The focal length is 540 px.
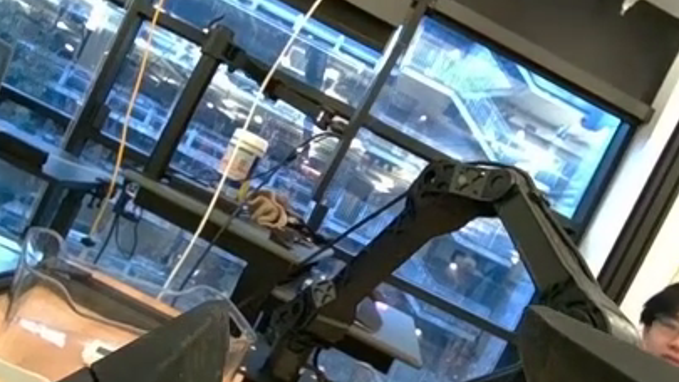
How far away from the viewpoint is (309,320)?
73.6 cm

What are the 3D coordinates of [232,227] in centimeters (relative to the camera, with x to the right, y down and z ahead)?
(-23.9, 8.1, 119.7)

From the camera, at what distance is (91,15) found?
3347 millimetres

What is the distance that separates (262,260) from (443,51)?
8.632 feet

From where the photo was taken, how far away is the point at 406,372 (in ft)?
3.690

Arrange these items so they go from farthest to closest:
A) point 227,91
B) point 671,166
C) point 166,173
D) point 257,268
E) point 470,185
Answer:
point 227,91
point 166,173
point 257,268
point 671,166
point 470,185

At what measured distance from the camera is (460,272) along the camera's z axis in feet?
11.397

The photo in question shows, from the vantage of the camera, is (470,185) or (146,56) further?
(146,56)

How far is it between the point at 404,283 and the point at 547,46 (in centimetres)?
168.1

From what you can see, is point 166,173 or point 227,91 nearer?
point 166,173

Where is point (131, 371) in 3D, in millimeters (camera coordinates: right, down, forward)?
(-28, 25, 71)

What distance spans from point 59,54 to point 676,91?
12.151 ft

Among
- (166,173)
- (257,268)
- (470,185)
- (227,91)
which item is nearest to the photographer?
(470,185)

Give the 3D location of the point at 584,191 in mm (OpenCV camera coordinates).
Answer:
(1557, 11, 3508)

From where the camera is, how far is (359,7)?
3.338 m

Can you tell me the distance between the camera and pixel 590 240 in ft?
11.081

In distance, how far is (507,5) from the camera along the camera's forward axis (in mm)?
3339

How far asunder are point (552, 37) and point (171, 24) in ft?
7.536

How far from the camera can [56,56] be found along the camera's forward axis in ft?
10.978

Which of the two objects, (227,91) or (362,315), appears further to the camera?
(227,91)

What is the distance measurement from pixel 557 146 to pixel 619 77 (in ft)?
1.714

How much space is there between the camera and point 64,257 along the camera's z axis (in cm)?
76.6

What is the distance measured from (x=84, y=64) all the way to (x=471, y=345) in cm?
301.9
